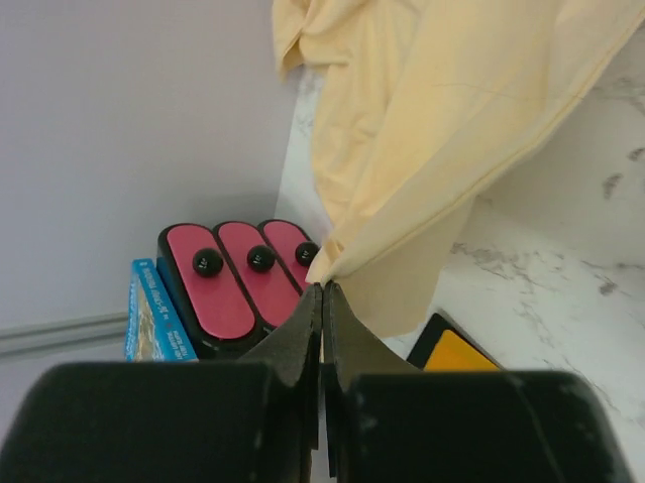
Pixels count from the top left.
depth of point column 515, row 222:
282 millimeters
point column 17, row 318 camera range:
482 millimeters
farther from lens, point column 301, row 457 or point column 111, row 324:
point column 111, row 324
